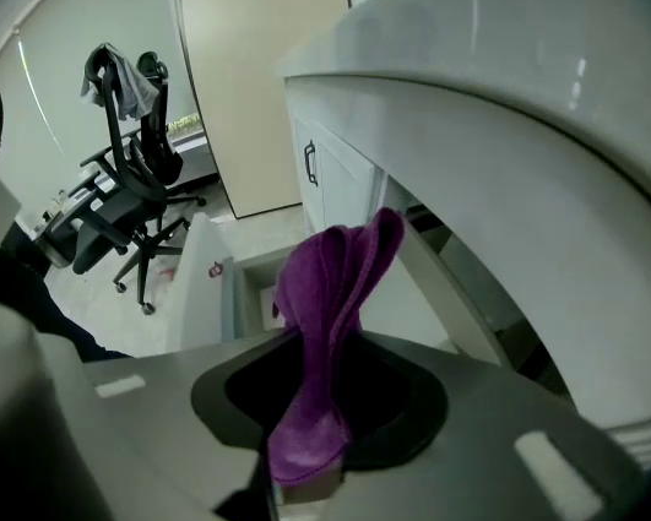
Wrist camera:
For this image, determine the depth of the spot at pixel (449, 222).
About 0.129 m.
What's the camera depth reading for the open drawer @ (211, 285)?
About 0.166 m.
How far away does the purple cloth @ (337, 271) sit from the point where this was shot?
About 0.098 m.
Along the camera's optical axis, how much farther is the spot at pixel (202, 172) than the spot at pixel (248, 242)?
About 0.333 m.
